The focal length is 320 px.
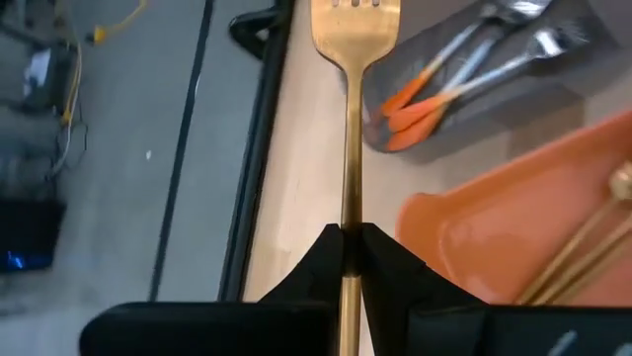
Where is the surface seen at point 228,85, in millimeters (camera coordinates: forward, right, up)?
(1628, -460, 488)

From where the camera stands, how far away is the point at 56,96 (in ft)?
8.15

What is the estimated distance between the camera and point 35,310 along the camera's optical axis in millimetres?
2266

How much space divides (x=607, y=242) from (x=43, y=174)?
3.22 metres

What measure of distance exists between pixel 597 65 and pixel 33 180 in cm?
324.6

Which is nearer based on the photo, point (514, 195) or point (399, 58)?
point (514, 195)

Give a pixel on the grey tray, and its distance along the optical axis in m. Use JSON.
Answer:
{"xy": [461, 56], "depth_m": 0.273}

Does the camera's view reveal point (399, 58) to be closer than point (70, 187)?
Yes

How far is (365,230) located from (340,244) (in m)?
0.01

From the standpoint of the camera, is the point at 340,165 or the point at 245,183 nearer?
the point at 340,165

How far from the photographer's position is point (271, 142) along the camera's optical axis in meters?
0.37

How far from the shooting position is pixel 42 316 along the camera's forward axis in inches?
86.82

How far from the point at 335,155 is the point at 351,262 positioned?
237mm

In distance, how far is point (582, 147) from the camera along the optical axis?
22.8cm

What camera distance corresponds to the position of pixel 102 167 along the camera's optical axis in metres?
2.10

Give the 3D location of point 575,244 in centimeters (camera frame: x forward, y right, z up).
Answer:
(21.7, 17.6, -4.4)

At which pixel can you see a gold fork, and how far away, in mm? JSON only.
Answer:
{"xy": [351, 118], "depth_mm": 105}

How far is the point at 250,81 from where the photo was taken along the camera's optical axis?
5.120 ft

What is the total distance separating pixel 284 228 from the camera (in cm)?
34.4
